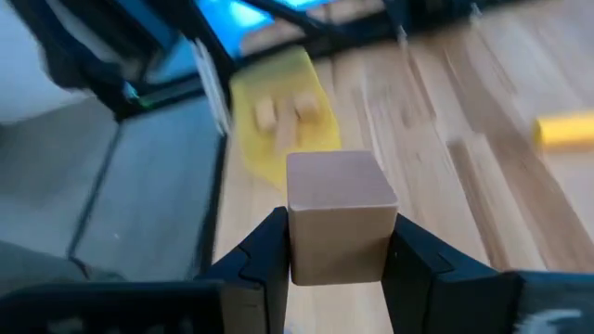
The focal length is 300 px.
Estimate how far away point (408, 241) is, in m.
0.077
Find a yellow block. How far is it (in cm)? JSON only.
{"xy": [561, 131], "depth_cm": 31.4}
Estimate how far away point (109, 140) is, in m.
2.205
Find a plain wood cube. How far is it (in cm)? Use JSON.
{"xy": [343, 210], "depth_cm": 8.1}
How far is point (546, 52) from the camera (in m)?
0.396
